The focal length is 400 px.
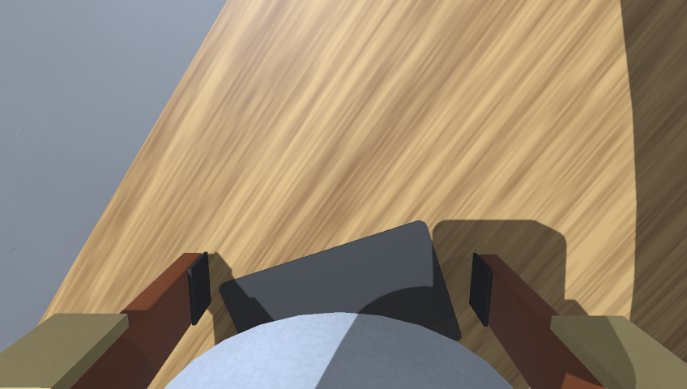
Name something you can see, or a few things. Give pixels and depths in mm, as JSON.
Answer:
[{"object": "card", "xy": [352, 284], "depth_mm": 157}]

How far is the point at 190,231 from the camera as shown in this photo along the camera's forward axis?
0.509ft

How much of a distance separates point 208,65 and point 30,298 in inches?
4.81

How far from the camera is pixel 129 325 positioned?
10.0 cm

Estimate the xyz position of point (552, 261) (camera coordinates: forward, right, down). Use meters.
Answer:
(0.153, 0.080, 0.026)

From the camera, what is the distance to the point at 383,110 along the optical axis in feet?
0.47

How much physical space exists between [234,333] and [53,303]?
0.247 feet

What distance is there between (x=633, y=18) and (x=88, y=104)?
192 millimetres

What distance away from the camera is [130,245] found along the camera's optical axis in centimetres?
15.7

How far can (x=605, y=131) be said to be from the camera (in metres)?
0.14

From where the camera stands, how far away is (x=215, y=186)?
0.15 metres

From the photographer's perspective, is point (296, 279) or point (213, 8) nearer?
point (213, 8)

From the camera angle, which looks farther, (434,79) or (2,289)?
(2,289)

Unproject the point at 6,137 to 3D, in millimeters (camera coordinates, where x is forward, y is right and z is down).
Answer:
(149, -126, -21)

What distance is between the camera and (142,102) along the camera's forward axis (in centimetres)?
14.5

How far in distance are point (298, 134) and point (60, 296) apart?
0.12 m

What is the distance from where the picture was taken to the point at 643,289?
15.5 cm
